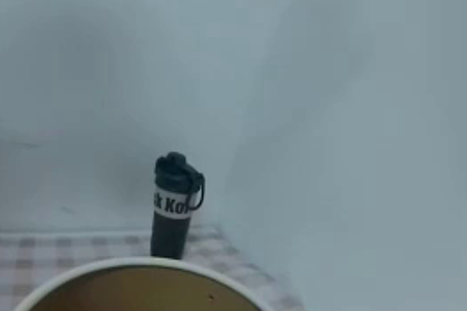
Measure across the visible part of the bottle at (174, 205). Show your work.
Physical span ≈ 8.4 cm
Opposite edges: (155, 204), (199, 207)
Span in pixels = √((199 − 155)² + (207 − 204)²) = 44 px
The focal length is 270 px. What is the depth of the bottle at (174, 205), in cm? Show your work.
Depth = focal length × physical span / span in pixels = 270 × 8.4 / 44 = 51.5 cm
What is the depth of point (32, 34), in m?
0.419
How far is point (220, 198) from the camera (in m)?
0.732
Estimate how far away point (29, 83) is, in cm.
44.7
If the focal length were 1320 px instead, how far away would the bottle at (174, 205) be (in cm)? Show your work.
Depth = focal length × physical span / span in pixels = 1320 × 8.4 / 44 = 252.0 cm
